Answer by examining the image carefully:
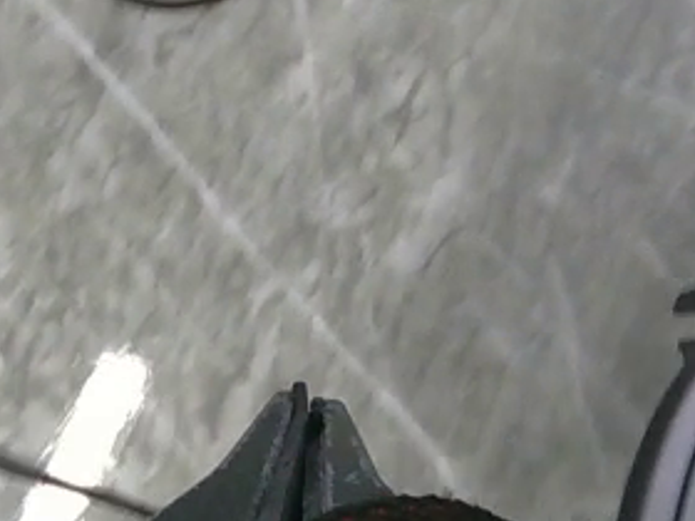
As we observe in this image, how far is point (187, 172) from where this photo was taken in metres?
0.407

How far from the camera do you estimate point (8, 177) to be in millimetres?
402

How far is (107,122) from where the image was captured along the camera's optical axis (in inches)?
15.97

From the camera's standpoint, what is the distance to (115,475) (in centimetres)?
39.8

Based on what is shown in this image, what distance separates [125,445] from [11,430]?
4.7cm

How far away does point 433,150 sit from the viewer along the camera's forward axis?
41.4 centimetres

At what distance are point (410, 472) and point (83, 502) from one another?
137 mm

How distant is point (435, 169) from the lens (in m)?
0.414

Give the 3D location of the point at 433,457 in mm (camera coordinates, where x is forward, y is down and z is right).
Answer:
(407, 83, 36)

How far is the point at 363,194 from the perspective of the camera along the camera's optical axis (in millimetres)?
411

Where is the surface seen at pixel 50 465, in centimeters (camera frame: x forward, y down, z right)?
(39.7, 8.5, -12.2)

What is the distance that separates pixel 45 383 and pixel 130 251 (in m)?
0.064

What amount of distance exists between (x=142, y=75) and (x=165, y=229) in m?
0.065

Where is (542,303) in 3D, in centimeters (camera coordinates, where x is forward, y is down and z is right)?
(41.4, 1.9, 8.3)

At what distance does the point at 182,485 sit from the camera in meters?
0.400

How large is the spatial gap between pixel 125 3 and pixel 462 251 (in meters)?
0.175

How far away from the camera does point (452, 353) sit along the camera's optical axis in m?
0.410

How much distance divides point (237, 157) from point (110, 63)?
0.214 ft
